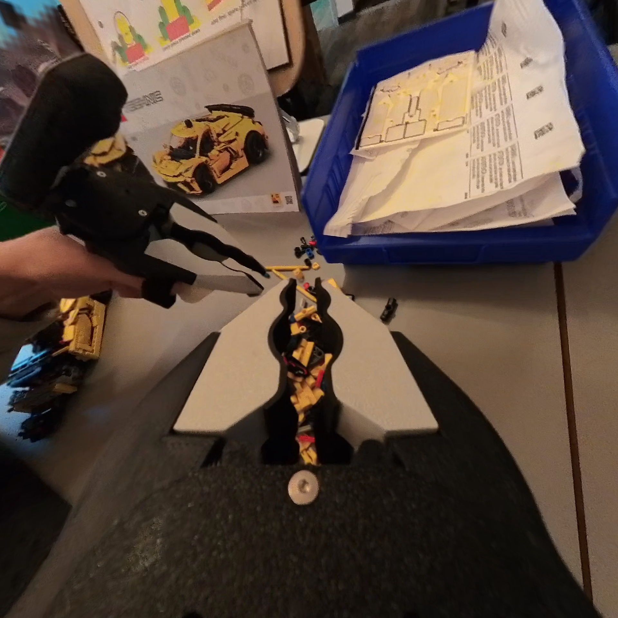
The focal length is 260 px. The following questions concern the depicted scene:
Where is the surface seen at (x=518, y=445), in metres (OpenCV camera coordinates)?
(0.143, 0.093, 0.176)

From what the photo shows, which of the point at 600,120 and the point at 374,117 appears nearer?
the point at 600,120

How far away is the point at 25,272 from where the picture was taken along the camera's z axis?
203 mm

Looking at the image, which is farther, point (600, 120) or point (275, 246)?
point (275, 246)

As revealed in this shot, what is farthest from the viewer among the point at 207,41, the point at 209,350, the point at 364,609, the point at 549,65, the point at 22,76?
the point at 22,76

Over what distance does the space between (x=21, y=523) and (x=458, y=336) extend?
0.454 m

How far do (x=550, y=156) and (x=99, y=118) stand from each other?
0.280 meters

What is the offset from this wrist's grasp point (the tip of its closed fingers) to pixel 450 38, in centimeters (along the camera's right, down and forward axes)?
(16.9, -30.7, 15.6)

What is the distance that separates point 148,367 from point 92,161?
506 mm

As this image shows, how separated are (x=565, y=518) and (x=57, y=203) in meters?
0.378

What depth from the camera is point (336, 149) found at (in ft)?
0.916

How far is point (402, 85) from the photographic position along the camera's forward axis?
326 millimetres

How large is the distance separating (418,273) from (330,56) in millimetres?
3193

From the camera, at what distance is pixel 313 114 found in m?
1.952

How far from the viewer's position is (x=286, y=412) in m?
0.228

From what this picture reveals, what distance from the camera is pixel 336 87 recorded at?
81.87 inches

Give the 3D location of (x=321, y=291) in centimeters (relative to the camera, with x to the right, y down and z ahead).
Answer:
(0.6, -0.9, 12.4)

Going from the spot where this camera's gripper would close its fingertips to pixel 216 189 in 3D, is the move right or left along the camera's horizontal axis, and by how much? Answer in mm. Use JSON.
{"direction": "left", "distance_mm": 147}

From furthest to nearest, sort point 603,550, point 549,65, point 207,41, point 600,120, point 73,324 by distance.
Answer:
point 73,324 > point 207,41 > point 549,65 > point 600,120 > point 603,550

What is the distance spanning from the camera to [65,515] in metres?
0.255

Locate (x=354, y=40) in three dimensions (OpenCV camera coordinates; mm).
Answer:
(425, -2519, 2434)

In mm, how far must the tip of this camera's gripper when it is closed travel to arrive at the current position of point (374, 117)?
290

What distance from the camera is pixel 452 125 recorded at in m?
0.266

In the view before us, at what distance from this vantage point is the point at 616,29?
1.228m

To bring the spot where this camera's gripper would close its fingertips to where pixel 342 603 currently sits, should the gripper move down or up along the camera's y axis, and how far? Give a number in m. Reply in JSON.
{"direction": "down", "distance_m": 0.057}

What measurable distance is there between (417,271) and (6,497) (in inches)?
19.56

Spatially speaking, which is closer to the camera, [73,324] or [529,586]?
[529,586]
